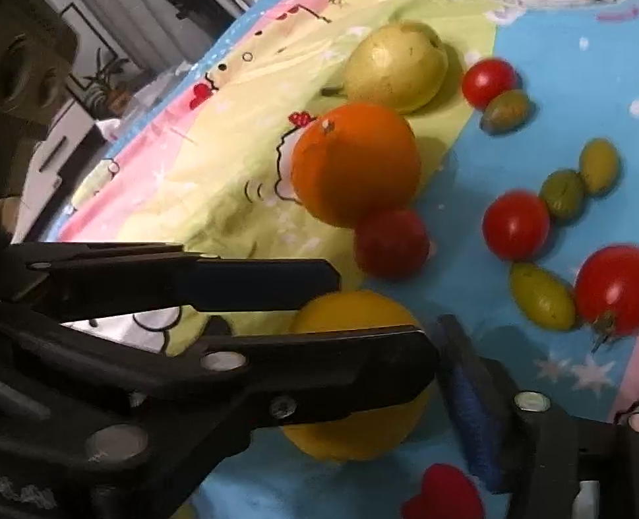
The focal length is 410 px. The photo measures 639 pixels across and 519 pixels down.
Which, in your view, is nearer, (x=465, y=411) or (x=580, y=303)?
(x=465, y=411)

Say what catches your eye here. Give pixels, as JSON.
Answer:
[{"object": "yellow lemon", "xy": [350, 426]}]

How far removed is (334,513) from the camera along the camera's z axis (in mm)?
112

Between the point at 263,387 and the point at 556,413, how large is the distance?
2.30 inches

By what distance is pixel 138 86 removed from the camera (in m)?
2.127

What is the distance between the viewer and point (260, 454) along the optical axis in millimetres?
134

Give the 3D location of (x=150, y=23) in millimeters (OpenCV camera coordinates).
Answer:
(-882, -1180, 1697)

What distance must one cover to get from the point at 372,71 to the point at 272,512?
217mm

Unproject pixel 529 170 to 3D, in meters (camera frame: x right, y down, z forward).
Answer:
(0.100, -0.040, 0.171)

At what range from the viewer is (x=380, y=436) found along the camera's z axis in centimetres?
10.7

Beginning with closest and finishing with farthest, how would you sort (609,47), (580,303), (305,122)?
(580,303) < (609,47) < (305,122)

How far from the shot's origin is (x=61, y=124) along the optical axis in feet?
5.731

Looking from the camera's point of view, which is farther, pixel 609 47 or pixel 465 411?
pixel 609 47

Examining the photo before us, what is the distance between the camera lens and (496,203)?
0.484 feet

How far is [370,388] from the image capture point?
0.274ft

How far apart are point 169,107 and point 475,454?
1.367ft

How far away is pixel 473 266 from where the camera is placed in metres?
0.162

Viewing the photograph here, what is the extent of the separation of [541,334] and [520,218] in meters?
0.044
